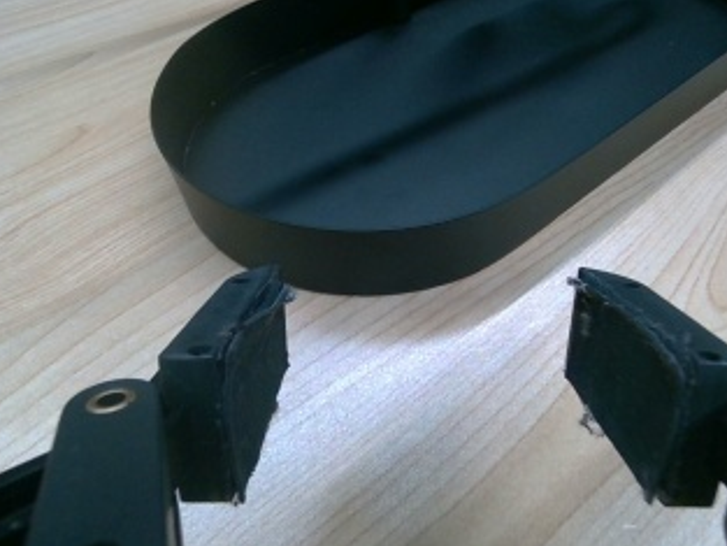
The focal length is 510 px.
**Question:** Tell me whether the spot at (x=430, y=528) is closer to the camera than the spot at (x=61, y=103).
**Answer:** yes

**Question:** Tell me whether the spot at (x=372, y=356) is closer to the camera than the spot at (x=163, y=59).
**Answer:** yes

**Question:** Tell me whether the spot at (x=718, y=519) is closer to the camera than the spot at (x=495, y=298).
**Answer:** yes

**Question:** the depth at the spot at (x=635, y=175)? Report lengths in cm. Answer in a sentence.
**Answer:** The spot at (x=635, y=175) sits 18.4 centimetres from the camera.

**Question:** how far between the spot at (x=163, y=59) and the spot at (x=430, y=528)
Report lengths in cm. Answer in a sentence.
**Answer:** The vector from the spot at (x=163, y=59) to the spot at (x=430, y=528) has a length of 24.5 centimetres.

